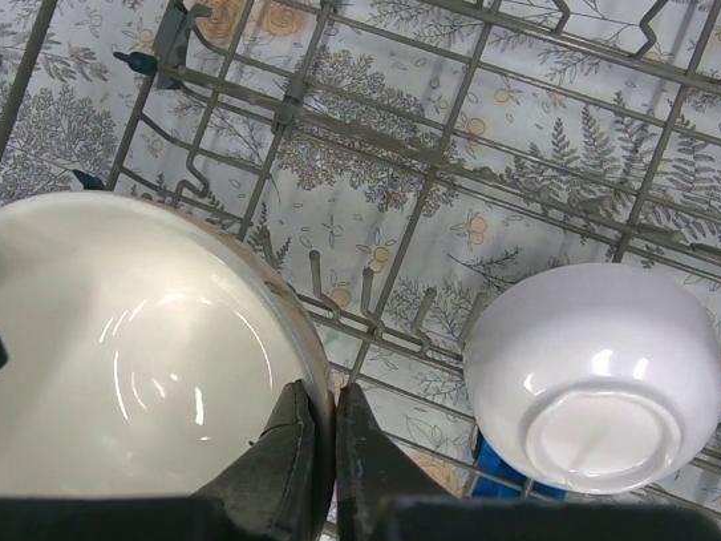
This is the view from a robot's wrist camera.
In the photo, the white bowl at pixel column 591, row 348 is found to the right of the gripper.
From the lens, the white bowl at pixel column 591, row 348 is about 220 mm away.
